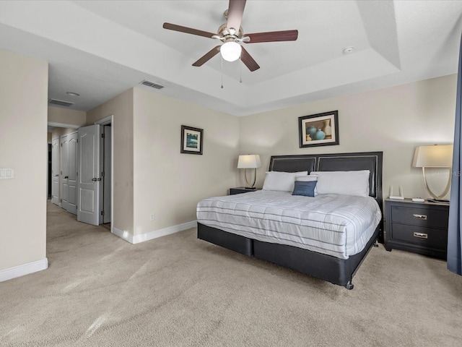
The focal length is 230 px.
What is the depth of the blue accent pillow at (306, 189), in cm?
347.3
